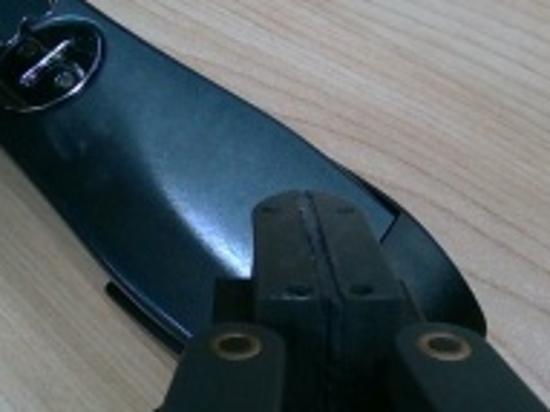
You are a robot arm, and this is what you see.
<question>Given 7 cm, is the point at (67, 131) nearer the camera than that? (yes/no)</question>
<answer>No</answer>
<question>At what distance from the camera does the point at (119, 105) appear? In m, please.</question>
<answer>0.136 m</answer>
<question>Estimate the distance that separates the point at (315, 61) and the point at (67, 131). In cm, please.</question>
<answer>6.3 cm</answer>
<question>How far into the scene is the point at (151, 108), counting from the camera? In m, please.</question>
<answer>0.136 m</answer>
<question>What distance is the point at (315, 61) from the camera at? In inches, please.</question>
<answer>6.2 in</answer>
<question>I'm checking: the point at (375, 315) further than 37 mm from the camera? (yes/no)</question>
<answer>Yes</answer>
